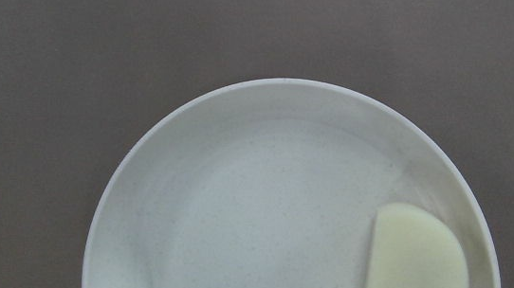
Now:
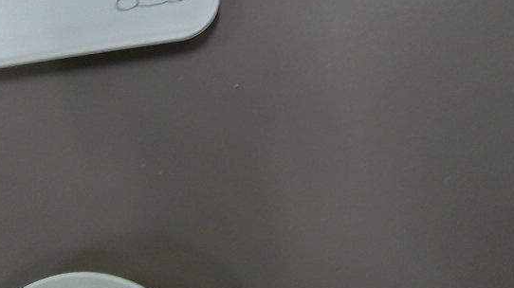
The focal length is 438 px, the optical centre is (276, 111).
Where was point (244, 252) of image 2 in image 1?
[467, 63]
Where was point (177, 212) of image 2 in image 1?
[365, 20]
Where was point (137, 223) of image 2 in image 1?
[310, 39]
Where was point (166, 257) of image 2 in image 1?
[355, 78]
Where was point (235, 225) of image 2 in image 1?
[450, 29]
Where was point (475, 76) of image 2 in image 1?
out of view
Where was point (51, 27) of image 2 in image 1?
out of view
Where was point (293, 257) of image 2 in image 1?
out of view
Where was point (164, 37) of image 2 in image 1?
out of view
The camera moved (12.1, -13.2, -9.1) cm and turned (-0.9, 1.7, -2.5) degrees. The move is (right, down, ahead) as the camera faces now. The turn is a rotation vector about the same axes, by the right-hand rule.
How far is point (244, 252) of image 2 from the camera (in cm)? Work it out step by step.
Same point in image 1: (467, 63)
Lens distortion: small
Corrected for the turn = (467, 63) rotated by (0.9, -1.7, 2.5) degrees = (454, 65)
Disparity in x = 454 - 244 = 210 px
Pixels from centre = 454 - 276 = 178 px
Depth = (focal length * move right - pixels from centre * move ahead) / disparity = (438 * 12.1 - 178 * (-9.1)) / 210 = (5299.8 - (-1619.8)) / 210 = 6919.6 / 210 = 33.0 cm
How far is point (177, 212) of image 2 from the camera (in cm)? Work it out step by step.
Same point in image 1: (365, 20)
Lens distortion: small
Corrected for the turn = (365, 20) rotated by (0.9, -1.7, 2.5) degrees = (356, 17)
Disparity in y = 17 - 212 = -195 px
Pixels from centre = 17 - 111 = -94 px
Depth = (focal length * move down - pixels from centre * move ahead) / disparity = (438 * (-13.2) - (-94) * (-9.1)) / (-195) = (-5781.6 - 855.4) / (-195) = -6637 / (-195) = 34.0 cm
